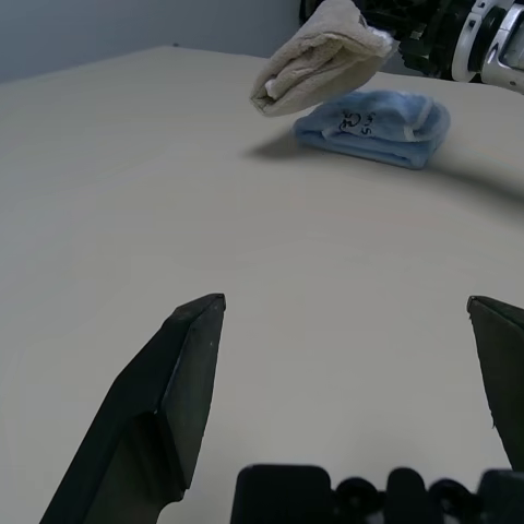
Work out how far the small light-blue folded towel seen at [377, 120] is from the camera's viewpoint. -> The distance from the camera to the small light-blue folded towel seen at [377, 120] comes out to 18.2 inches.
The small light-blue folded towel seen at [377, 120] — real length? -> The span of the small light-blue folded towel seen at [377, 120] along its longest direction is 5.9 inches.
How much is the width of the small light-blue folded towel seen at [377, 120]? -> A grasp on the small light-blue folded towel seen at [377, 120] requires a jaw opening of about 3.1 inches.
